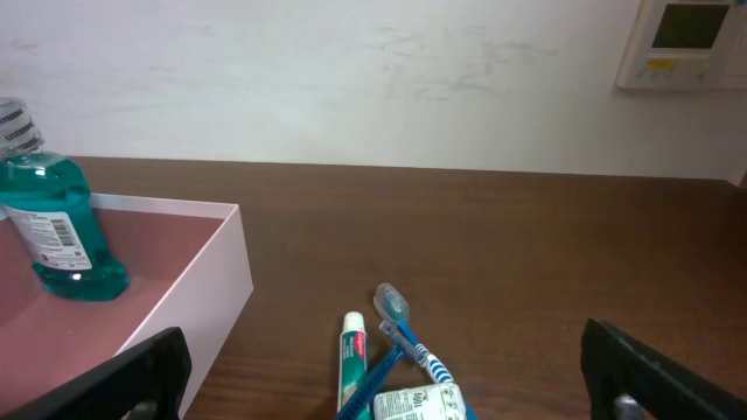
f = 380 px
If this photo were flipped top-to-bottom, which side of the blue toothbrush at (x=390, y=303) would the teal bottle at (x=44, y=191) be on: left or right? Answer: Left.
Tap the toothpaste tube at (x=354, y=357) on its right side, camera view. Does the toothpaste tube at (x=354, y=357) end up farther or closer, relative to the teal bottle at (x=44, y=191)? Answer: Closer.
